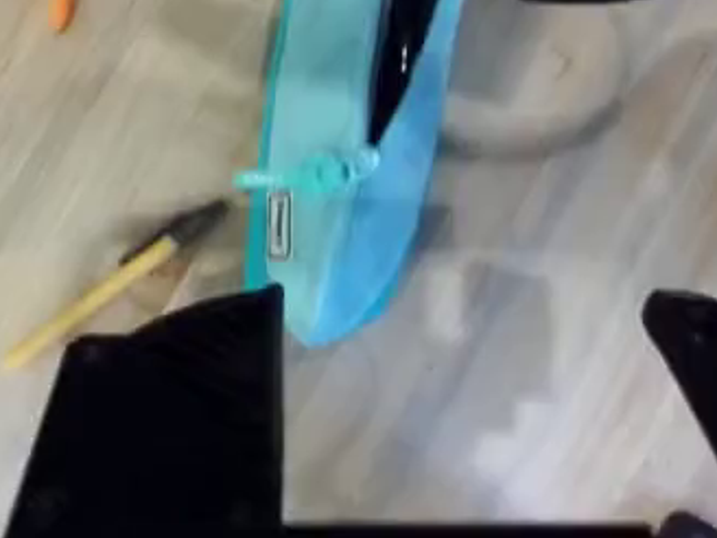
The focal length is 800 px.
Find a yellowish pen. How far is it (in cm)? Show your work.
Position in the image: (108, 287)
Opposite edges: (3, 364), (223, 202)
Apparent size = sqrt((223 - 3)^2 + (364 - 202)^2) = 273 px
Physical size ≈ 14.4 cm
Distance = focal length * physical size / apparent size = 800 * 14.4 / 273 = 42.2 cm
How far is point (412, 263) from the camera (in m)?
0.429
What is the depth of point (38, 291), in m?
0.428
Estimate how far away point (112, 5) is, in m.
0.436
